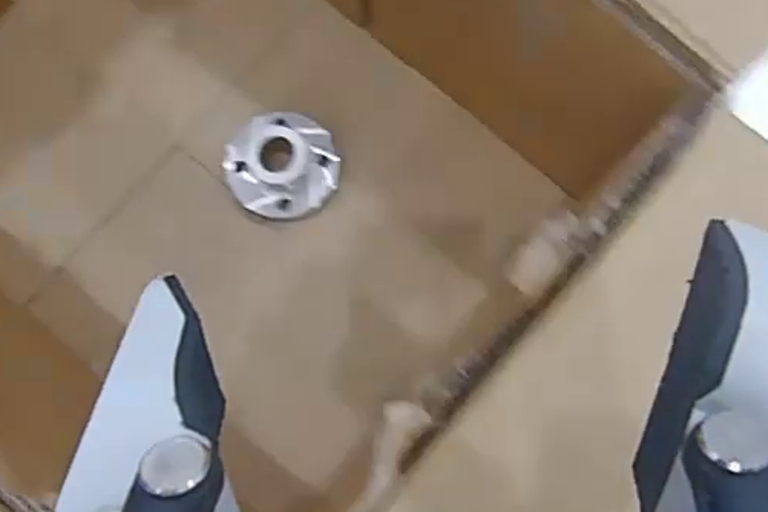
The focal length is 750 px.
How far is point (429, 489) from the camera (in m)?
0.212
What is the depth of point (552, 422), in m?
0.215
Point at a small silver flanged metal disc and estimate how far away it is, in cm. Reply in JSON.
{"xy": [279, 167], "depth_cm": 37.3}
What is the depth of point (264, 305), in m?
0.363
